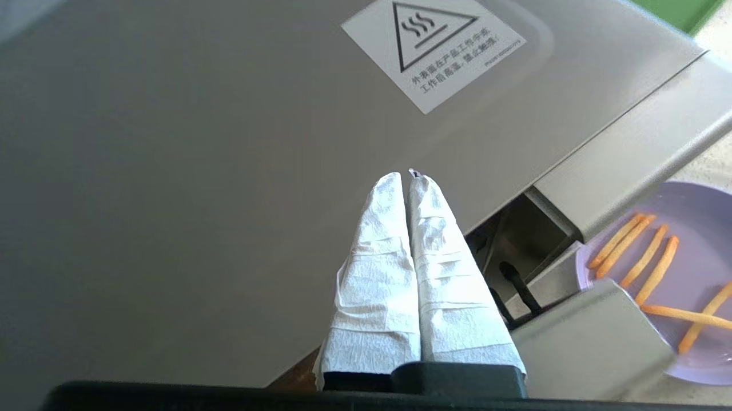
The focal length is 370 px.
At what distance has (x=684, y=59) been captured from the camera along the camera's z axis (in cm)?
16.7

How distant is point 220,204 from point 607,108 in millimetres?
193

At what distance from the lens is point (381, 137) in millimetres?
181

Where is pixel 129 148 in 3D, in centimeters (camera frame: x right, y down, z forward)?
(-13.1, -3.2, 20.1)

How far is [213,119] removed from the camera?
204mm

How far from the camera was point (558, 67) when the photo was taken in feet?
0.58

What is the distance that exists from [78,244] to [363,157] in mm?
157

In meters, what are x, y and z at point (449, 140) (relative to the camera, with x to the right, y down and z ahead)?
(0.039, -0.031, 0.174)

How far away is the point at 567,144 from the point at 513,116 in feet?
0.09

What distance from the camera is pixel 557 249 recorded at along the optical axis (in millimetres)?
172

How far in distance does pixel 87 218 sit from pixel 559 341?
23.6 cm

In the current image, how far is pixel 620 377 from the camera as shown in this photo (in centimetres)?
13.1

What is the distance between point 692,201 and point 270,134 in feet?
1.48

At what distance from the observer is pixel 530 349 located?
13.8cm

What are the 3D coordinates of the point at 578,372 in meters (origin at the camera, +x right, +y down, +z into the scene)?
(0.078, 0.062, 0.133)

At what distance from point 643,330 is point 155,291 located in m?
0.21

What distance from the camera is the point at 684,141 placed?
6.09 inches

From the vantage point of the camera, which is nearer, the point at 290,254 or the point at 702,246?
the point at 290,254

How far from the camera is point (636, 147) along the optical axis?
157mm

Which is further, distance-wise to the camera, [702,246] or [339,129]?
[702,246]
